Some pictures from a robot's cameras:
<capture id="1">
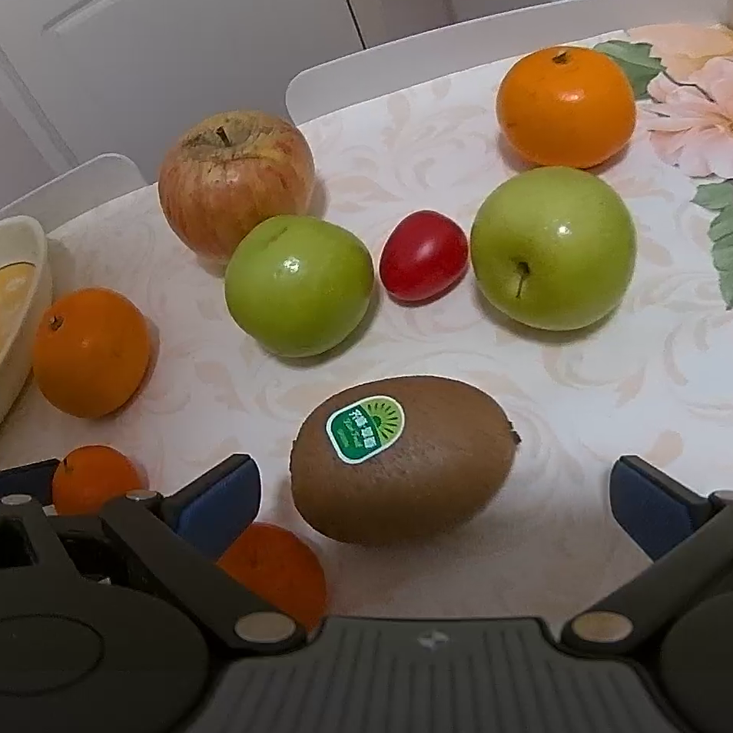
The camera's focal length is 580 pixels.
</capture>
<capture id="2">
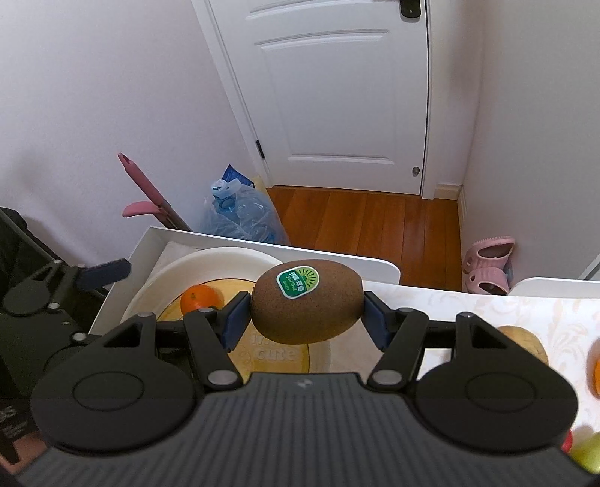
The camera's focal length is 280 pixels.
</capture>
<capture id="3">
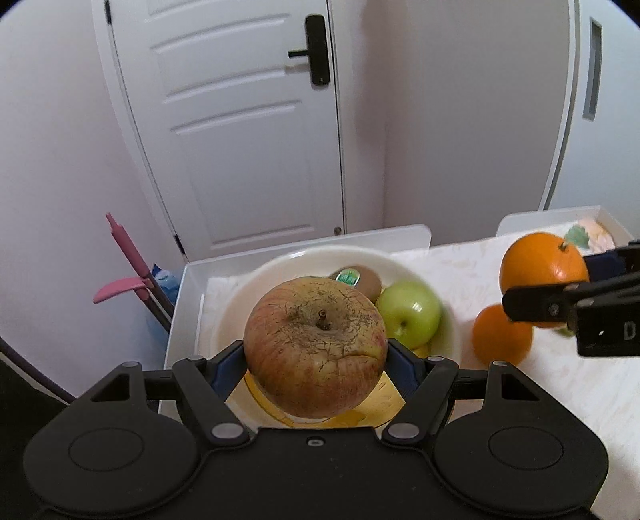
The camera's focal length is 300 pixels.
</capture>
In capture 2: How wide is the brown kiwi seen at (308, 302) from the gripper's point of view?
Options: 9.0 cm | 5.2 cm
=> 5.2 cm
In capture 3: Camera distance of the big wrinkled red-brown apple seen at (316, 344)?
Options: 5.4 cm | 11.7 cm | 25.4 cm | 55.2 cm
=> 11.7 cm
